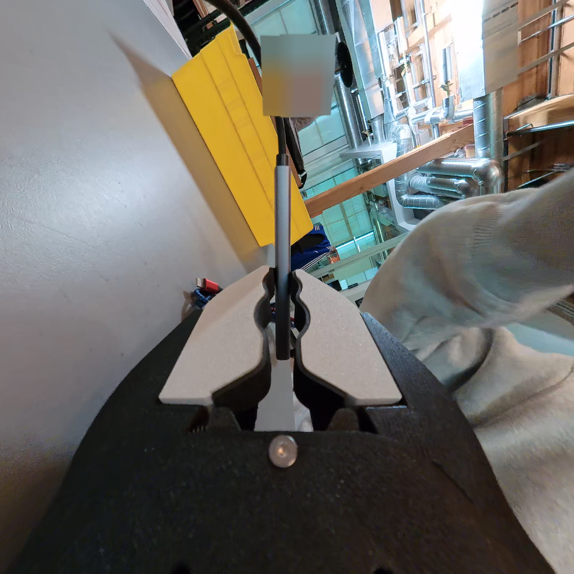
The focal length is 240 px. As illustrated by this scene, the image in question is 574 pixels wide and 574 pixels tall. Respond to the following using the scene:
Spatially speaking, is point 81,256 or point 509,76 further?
point 509,76

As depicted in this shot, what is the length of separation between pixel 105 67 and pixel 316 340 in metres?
0.248

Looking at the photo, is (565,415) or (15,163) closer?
(15,163)

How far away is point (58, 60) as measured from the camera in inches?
5.22

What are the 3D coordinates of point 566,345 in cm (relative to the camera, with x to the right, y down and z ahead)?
(270.8, 57.0, 233.7)

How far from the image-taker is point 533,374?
23.6 centimetres

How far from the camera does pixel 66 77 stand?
133 mm

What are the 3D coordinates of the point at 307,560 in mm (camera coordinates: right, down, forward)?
(3, 42, 37)

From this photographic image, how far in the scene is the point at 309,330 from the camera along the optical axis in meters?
0.085

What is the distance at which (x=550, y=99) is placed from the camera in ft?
7.619

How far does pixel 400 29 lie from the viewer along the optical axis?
3411 millimetres

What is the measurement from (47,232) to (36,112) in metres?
0.063

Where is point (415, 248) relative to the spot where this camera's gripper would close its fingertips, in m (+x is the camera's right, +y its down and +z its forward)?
(0.124, -0.028, 0.085)

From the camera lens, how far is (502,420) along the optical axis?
0.742 feet

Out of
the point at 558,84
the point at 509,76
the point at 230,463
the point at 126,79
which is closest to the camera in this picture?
the point at 230,463

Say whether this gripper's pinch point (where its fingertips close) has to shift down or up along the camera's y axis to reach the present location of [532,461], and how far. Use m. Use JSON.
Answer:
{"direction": "down", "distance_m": 0.152}

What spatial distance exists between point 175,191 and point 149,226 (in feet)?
0.234

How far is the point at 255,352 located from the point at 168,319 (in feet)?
0.264

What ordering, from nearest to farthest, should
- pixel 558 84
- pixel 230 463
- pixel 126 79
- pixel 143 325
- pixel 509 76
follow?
pixel 230 463 → pixel 143 325 → pixel 126 79 → pixel 509 76 → pixel 558 84

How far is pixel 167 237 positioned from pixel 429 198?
13.723 ft

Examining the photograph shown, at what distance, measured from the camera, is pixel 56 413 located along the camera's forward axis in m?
0.072

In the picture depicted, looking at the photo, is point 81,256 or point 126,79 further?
point 126,79

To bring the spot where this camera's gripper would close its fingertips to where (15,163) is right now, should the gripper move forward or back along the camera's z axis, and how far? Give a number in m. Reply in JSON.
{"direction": "back", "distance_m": 0.055}

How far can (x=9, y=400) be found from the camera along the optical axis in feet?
0.210

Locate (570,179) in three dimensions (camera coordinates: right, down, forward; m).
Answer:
(0.170, -0.064, 0.144)

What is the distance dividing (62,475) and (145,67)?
348mm

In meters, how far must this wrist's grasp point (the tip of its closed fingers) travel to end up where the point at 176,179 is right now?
0.150
